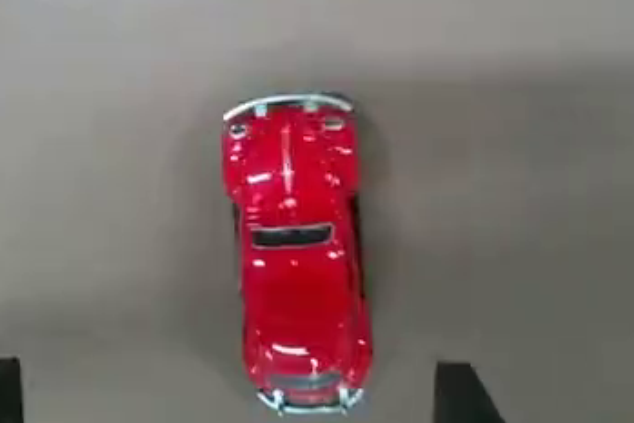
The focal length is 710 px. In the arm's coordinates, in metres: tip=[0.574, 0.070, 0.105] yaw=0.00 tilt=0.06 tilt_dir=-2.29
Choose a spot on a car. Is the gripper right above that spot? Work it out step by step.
Car: at (293, 245)
Spot straight below the gripper: (259, 257)
Offset right in the picture ~ 0.012 m
Offset up in the picture ~ 0.004 m
Picture right, in the arm's axes = (cos(yaw), sin(yaw)) = (cos(0.00), sin(0.00)) = (1.000, 0.000)
Picture up, in the arm's axes = (-sin(yaw), cos(yaw)) = (0.000, 1.000)
Move = offset right * picture right + offset up * picture up = 0.012 * (1.000, 0.000) + 0.004 * (0.000, 1.000) = (0.012, 0.004) m
Target = tip + move = (0.574, 0.070) + (0.012, 0.004) = (0.586, 0.074) m
Distance to move = sqrt(0.012**2 + 0.004**2) = 0.013 m
Lined up (within 0.02 m)? 0.013 < 0.02, so yes
